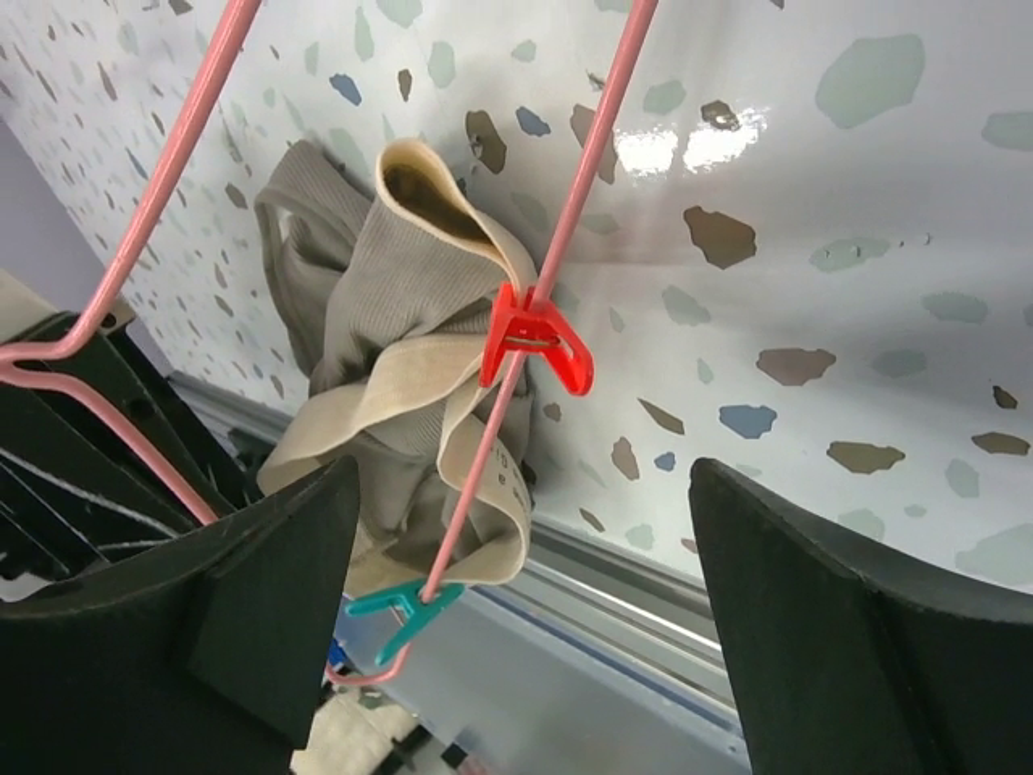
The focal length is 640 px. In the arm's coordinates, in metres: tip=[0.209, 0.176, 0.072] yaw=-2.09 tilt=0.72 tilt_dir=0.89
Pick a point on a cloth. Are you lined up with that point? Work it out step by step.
Cloth: pixel (384, 283)
Going straight down, the gripper lands at: (675, 337)
Gap right in the picture ≈ -0.096 m
Gap up in the picture ≈ -0.008 m, ignoring height (the point only appears above the landing spot because of the viewpoint)
Picture right, in the arm's axes = (cos(yaw), sin(yaw)) = (cos(-2.09), sin(-2.09)) = (-0.496, -0.868)
Picture up, in the arm's axes = (-sin(yaw), cos(yaw)) = (0.868, -0.496)
Move = gap right × picture right + gap up × picture up = -0.096 × (-0.496, -0.868) + (-0.008) × (0.868, -0.496) = (0.041, 0.087) m
New position = tip + move = (0.209, 0.176) + (0.041, 0.087) = (0.250, 0.263) m
Length of the move = √(0.041² + 0.087²) = 0.096 m
Lined up (within 0.02 m)? 0.096 ≥ 0.02, so no
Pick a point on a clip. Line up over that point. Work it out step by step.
Clip: pixel (525, 330)
Going straight down, the gripper lands at: (675, 337)
Gap right in the picture ≈ -0.022 m
Gap up in the picture ≈ 0.016 m
Picture right, in the arm's axes = (cos(yaw), sin(yaw)) = (cos(-2.09), sin(-2.09)) = (-0.496, -0.868)
Picture up, in the arm's axes = (-sin(yaw), cos(yaw)) = (0.868, -0.496)
Move = gap right × picture right + gap up × picture up = -0.022 × (-0.496, -0.868) + 0.016 × (0.868, -0.496) = (0.025, 0.011) m
New position = tip + move = (0.209, 0.176) + (0.025, 0.011) = (0.234, 0.187) m
Length of the move = √(0.025² + 0.011²) = 0.027 m
Lined up before moving (within 0.02 m)? 0.027 ≥ 0.02, so no
